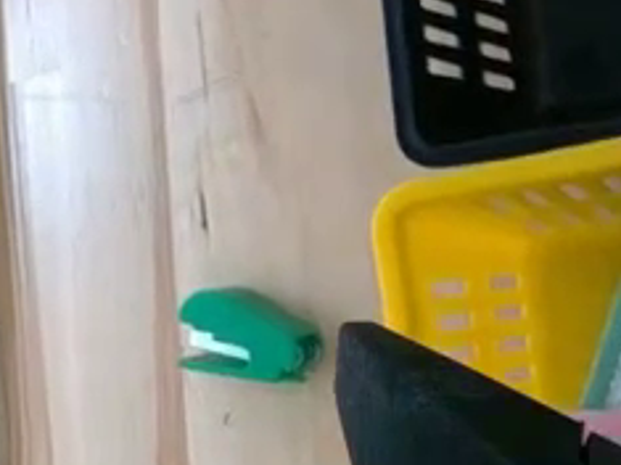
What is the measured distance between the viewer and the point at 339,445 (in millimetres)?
242

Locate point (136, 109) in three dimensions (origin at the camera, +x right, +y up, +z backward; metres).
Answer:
(-0.057, 0.040, -0.276)

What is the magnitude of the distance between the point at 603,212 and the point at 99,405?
167 mm

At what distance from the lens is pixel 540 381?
0.212 m

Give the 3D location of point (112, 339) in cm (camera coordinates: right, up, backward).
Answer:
(-6.6, -3.6, -27.8)

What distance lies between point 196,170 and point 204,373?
63 mm

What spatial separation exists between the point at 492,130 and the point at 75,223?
14.9cm

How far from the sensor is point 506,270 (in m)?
0.206

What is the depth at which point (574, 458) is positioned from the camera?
7.5 centimetres

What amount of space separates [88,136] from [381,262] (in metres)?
0.143

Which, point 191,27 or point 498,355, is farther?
point 191,27

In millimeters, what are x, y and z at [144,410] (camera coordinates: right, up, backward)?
(-54, -58, -271)

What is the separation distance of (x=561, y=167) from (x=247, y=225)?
112 mm

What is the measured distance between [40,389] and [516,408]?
241mm

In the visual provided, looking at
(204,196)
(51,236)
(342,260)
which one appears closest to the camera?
(342,260)

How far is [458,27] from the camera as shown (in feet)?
0.649

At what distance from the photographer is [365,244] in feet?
0.789

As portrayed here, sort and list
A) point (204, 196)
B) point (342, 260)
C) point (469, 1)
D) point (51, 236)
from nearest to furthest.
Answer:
point (469, 1) → point (342, 260) → point (204, 196) → point (51, 236)

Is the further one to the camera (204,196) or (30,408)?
(30,408)

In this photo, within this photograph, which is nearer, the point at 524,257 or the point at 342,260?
the point at 524,257

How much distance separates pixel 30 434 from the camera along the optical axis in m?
0.293

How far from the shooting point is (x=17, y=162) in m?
0.300

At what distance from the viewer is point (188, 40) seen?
0.267 metres
